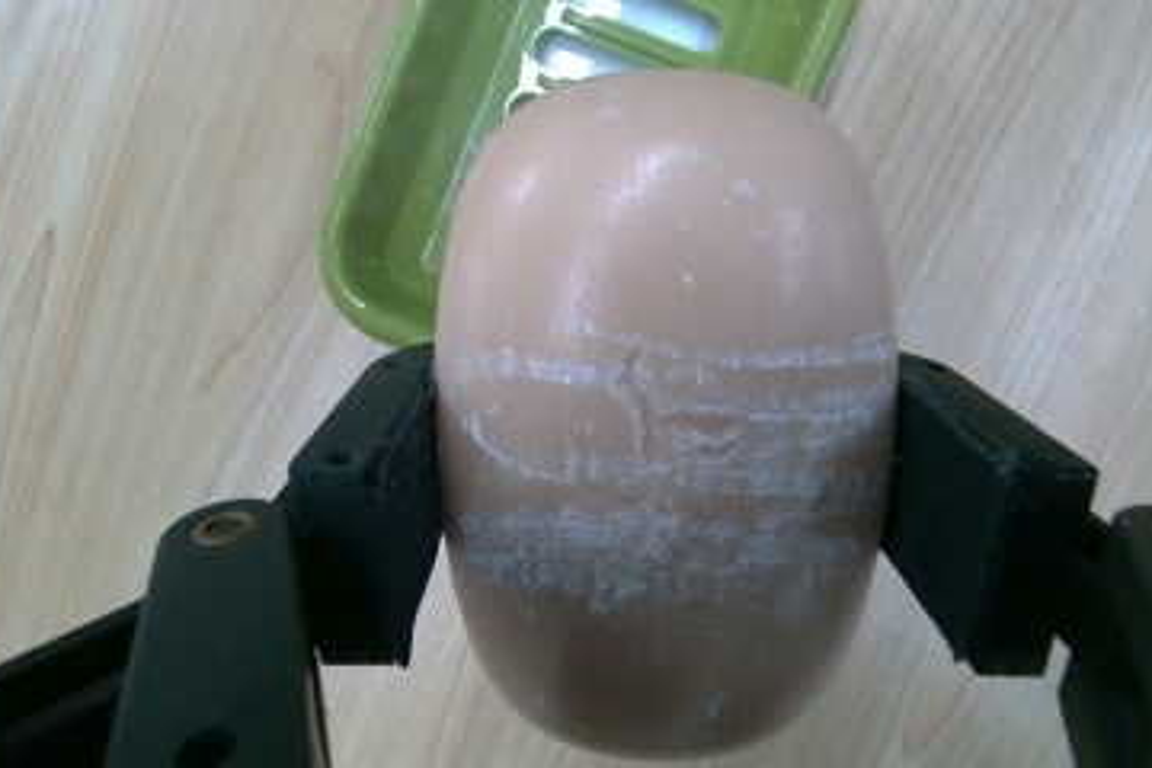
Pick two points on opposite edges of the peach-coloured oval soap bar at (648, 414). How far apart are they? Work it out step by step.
True size ≈ 4.8 cm
Opposite edges: (440, 414), (891, 414)
Size in the image = 891 - 440 = 451 px
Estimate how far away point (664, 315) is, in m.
0.07
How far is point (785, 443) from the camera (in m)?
0.07
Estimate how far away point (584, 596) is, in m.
0.07
